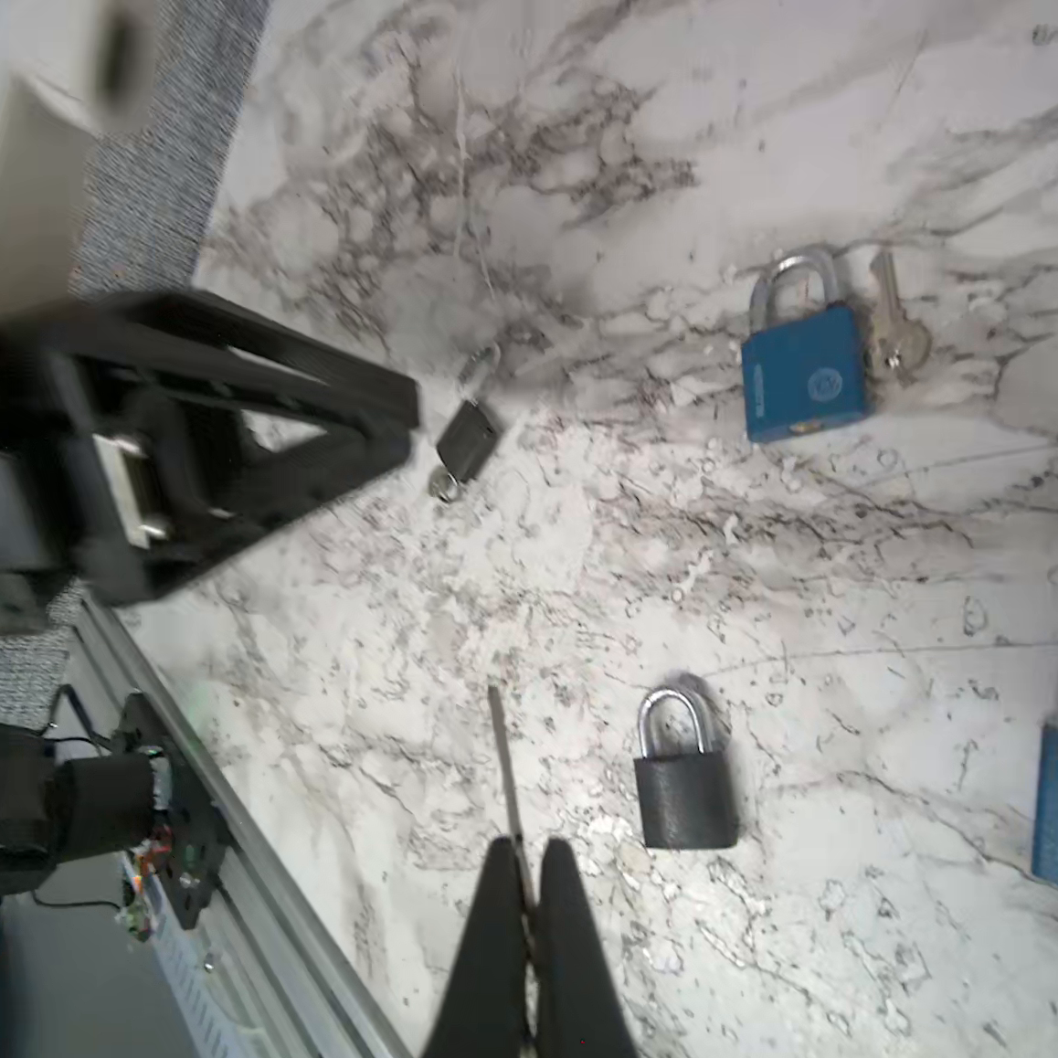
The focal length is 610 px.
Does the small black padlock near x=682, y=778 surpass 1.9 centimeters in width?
yes

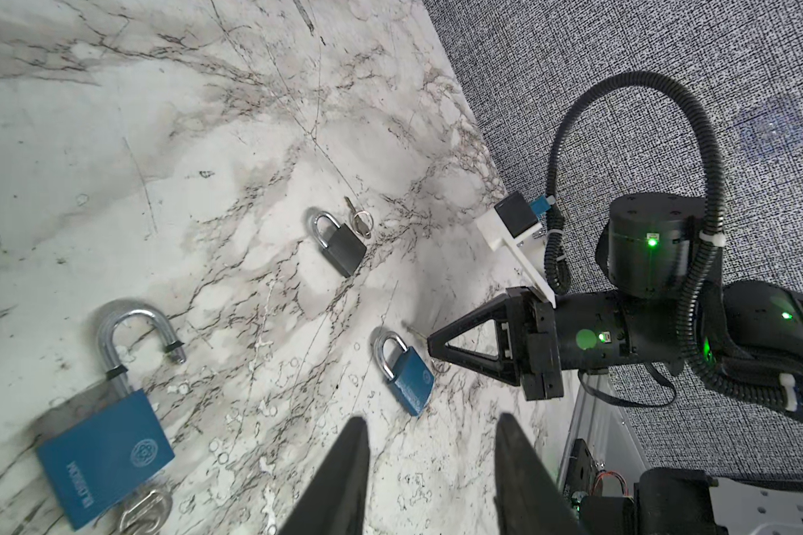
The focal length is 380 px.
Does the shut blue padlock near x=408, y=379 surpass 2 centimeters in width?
yes

